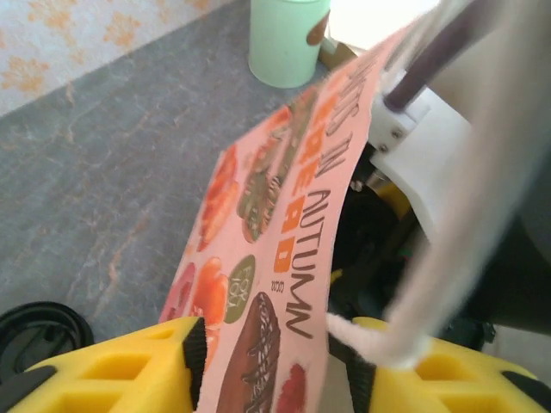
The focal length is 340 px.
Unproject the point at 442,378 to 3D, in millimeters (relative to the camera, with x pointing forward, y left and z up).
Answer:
(72, -37, -37)

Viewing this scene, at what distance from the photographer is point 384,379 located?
6.7 centimetres

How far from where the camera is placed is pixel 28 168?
41.8 centimetres

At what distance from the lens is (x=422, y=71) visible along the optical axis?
9.0 centimetres

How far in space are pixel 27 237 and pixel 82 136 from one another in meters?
0.145

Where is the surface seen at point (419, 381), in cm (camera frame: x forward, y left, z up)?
(6.0, -2.7, -3.1)

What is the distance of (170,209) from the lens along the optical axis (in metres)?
0.411

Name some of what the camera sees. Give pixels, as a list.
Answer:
- white rope handle [379, 340]

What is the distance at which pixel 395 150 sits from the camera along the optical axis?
124 mm

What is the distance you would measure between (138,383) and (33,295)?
1.240 ft

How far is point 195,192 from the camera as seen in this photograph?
424mm

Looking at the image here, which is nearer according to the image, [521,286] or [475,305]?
[521,286]

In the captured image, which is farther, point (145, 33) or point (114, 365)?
point (145, 33)

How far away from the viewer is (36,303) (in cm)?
31.2

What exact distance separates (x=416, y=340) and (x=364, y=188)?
154 millimetres

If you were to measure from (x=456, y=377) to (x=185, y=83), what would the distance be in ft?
1.681

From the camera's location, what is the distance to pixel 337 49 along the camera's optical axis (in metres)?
0.500

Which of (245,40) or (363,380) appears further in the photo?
(245,40)
